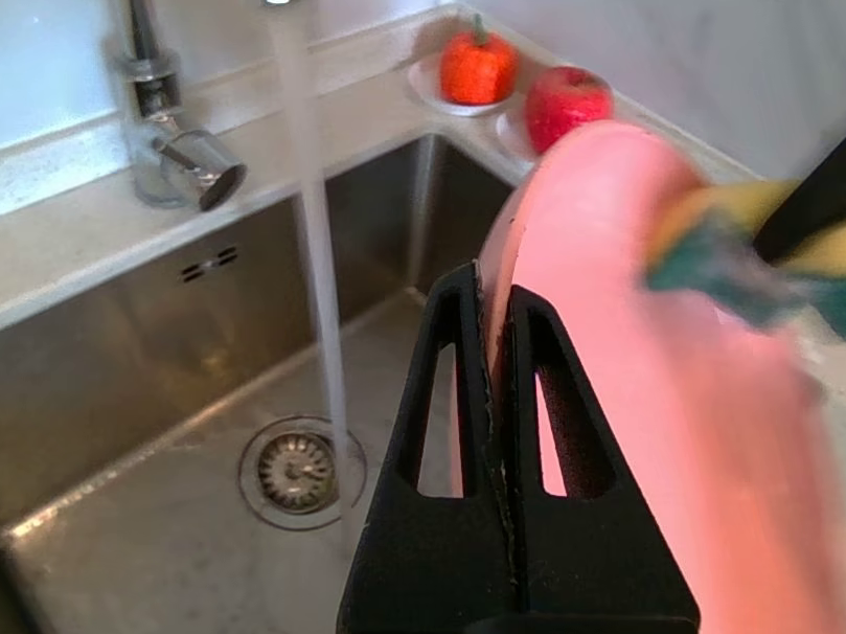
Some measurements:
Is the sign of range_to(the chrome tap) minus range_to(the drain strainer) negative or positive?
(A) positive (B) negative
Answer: B
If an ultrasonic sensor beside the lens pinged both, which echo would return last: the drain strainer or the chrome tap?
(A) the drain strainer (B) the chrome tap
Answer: A
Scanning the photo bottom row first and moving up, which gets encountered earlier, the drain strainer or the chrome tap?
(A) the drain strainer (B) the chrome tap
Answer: A
